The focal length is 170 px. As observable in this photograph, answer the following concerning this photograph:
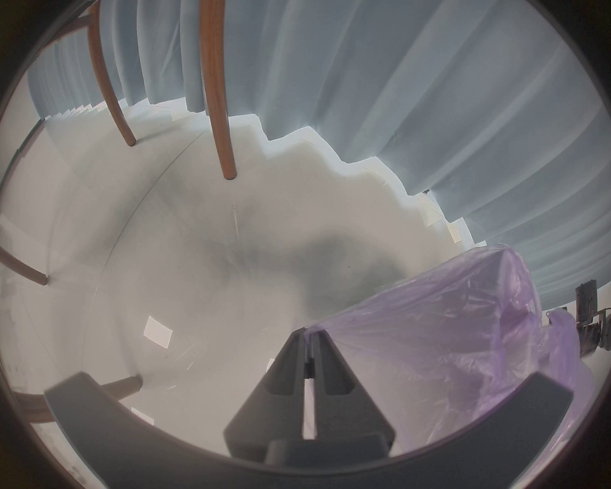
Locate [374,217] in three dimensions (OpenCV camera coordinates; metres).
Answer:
(0.160, -0.064, 0.365)

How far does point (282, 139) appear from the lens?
1.250 feet

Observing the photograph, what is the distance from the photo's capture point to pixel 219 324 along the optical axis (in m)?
0.217

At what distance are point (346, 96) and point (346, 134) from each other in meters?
0.081

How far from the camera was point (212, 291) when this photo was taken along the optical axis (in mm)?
232

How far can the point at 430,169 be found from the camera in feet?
1.033

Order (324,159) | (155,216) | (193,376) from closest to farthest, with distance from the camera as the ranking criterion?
(193,376)
(155,216)
(324,159)

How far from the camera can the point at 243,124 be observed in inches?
14.60

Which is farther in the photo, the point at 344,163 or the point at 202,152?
the point at 344,163

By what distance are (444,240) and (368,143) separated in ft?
1.205

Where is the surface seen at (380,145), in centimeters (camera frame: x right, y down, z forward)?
(19.6, -26.1, 36.8)

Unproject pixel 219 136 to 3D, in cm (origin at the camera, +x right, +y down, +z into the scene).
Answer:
(-13.1, -16.7, 20.7)

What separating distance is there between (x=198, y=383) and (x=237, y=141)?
0.493m

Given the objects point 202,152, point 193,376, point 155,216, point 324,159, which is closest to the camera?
point 193,376

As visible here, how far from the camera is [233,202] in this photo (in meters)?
0.290

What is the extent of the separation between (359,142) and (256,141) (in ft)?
0.800

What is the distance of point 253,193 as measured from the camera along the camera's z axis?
0.308m

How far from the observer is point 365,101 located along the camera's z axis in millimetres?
244

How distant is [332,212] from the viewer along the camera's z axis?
0.339 m

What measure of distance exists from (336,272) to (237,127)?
435mm

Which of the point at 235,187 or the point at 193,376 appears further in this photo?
the point at 235,187

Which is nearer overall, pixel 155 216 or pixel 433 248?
pixel 155 216

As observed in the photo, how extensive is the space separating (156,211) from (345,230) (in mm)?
372
